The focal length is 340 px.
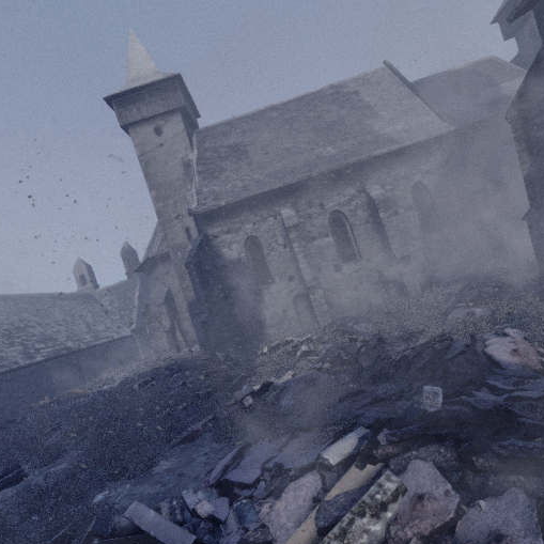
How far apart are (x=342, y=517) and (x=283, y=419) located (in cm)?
300

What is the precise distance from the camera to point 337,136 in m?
18.4

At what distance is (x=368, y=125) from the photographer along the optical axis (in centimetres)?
1836

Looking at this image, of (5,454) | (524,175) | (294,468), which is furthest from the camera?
(5,454)

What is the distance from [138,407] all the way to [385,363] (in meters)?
7.78

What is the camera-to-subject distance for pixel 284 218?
16.4 metres

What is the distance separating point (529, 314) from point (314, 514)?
597 cm

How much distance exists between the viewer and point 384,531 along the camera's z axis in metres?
2.30

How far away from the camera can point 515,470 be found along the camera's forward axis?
2142 millimetres

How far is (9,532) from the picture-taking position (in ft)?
15.6

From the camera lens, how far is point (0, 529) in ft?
16.2

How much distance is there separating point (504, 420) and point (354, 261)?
14477 millimetres

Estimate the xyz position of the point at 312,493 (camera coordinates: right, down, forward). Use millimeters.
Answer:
(379, 2033, 2971)

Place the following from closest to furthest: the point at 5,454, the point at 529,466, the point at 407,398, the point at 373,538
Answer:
the point at 529,466
the point at 373,538
the point at 407,398
the point at 5,454

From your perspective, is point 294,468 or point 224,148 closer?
point 294,468

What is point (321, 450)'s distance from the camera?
12.2ft

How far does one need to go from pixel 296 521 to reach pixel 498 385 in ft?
8.85

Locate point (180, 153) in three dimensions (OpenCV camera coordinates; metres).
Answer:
(-5.08, -6.61, 20.24)

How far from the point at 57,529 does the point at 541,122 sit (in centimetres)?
1300

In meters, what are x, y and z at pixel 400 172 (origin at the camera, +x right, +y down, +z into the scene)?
(6.37, -4.85, 16.90)

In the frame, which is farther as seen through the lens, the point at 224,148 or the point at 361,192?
the point at 224,148

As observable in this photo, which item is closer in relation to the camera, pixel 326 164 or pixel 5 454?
pixel 5 454

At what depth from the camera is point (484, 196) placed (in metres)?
15.4
